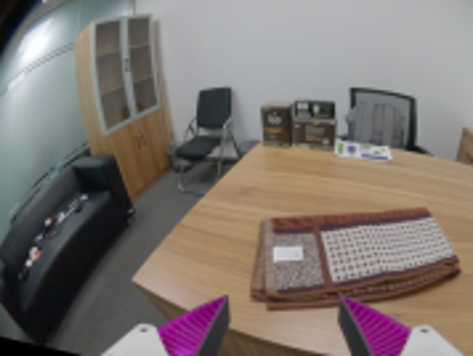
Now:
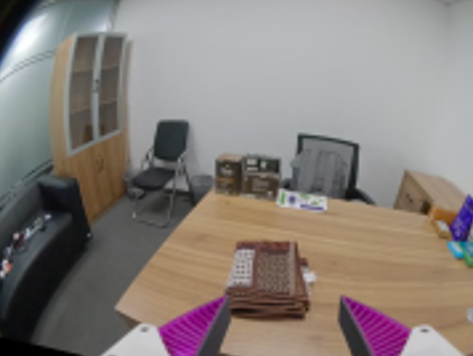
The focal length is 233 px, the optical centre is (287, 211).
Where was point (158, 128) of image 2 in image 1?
[199, 98]
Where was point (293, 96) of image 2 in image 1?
[339, 53]
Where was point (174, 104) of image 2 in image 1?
[213, 72]
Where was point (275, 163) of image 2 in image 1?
[329, 106]
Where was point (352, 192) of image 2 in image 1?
[413, 147]
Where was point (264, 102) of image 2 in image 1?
[309, 60]
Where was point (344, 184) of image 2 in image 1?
[403, 139]
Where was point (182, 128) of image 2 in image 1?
[225, 95]
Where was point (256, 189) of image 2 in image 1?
[310, 139]
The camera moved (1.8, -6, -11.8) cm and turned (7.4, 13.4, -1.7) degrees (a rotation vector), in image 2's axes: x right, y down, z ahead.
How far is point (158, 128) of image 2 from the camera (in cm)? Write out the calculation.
In image 1: (199, 98)
Lens distortion: too large to triangulate
Depth ≈ 187.8 cm
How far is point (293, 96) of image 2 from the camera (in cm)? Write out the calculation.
In image 1: (339, 53)
Lens distortion: too large to triangulate
Depth ≈ 174.9 cm
